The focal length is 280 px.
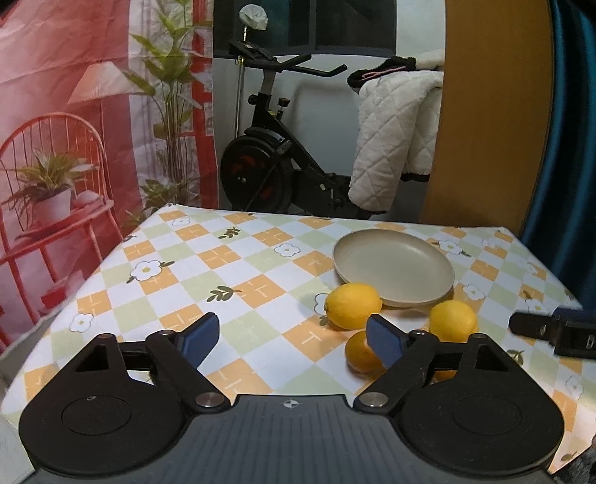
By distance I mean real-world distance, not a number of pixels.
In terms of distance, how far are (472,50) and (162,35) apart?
975mm

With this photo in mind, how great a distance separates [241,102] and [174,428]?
1.750 m

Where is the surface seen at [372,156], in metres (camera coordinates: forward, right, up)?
(0.846, 0.268, 0.312)

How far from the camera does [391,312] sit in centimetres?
34.8

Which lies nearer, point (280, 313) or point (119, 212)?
point (280, 313)

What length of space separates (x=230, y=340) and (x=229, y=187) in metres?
1.311

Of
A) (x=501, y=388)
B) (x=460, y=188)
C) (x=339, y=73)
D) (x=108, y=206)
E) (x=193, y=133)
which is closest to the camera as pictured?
(x=501, y=388)

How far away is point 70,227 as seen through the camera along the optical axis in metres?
0.682

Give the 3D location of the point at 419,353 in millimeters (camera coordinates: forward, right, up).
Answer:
(81, 43, -34)

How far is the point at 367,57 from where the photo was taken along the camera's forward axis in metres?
1.056

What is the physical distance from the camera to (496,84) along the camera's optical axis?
1.493 ft

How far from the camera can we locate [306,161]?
47.75 inches

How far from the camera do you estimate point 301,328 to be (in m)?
0.327

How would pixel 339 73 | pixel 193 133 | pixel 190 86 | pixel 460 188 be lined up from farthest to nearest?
pixel 339 73, pixel 193 133, pixel 190 86, pixel 460 188

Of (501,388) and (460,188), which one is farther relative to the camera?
(460,188)

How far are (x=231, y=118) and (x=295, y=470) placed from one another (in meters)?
1.732

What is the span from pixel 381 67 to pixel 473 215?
68.2 centimetres

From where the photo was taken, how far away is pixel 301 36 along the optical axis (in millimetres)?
1290

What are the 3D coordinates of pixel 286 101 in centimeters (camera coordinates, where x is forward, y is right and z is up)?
(113.1, -1.8, 68.1)

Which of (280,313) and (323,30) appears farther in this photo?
(323,30)

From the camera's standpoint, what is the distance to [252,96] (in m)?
1.183

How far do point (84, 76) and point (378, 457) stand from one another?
978 millimetres

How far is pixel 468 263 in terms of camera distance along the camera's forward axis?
444 mm
